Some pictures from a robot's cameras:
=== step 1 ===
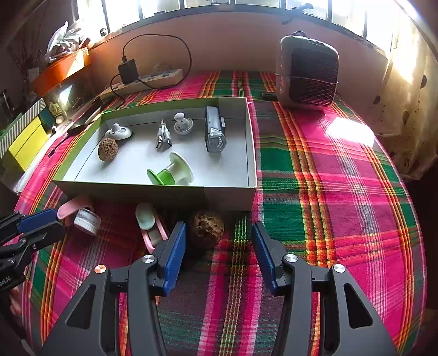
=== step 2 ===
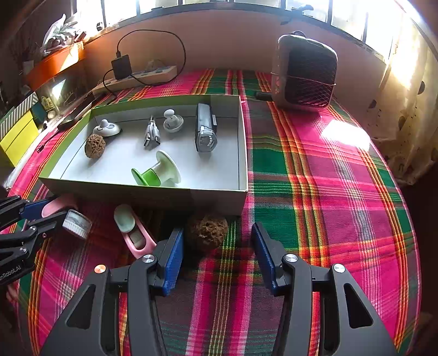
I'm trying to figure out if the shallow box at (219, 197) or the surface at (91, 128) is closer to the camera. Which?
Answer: The shallow box at (219, 197).
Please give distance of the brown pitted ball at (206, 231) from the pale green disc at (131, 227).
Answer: 2.1 inches.
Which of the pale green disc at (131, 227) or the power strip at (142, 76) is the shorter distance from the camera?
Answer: The pale green disc.
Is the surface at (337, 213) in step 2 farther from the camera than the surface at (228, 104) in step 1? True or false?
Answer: False.
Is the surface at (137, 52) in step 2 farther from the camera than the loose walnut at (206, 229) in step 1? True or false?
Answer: True.
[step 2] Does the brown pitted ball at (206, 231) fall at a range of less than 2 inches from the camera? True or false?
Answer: False.
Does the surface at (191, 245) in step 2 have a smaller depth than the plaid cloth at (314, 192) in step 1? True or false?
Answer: True.
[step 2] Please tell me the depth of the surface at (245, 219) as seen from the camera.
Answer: 5.2 inches.
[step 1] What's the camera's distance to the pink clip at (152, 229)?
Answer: 4.6 inches.
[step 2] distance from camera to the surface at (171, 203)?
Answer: 4.8 inches.
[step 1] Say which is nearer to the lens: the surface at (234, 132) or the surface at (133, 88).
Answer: The surface at (234, 132).
